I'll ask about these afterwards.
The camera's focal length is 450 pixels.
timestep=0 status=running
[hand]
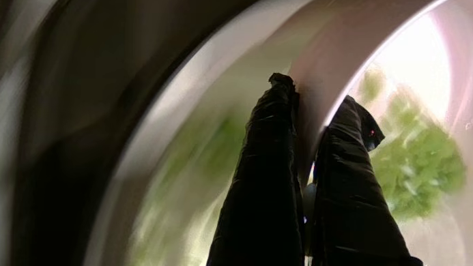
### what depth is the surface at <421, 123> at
200 mm.

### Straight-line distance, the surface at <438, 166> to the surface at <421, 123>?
21 mm.

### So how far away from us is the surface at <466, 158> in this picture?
202 mm.

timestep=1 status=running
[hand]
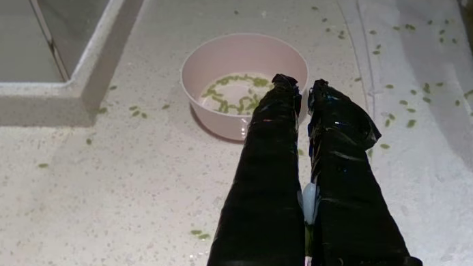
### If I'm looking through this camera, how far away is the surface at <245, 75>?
471 mm.

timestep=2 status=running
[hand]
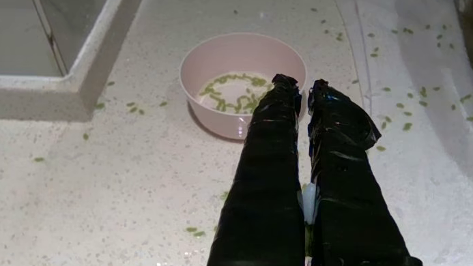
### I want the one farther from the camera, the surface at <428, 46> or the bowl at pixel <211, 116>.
The surface at <428, 46>.

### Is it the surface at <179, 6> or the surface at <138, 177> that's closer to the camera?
The surface at <138, 177>.

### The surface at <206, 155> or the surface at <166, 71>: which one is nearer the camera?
The surface at <206, 155>.

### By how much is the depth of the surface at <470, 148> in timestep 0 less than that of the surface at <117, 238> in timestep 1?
152 mm.

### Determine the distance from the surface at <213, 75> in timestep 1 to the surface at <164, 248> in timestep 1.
192 mm.

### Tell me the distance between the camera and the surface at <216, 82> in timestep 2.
465 mm.

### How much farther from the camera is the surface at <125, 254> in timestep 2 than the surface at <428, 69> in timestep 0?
150 mm.

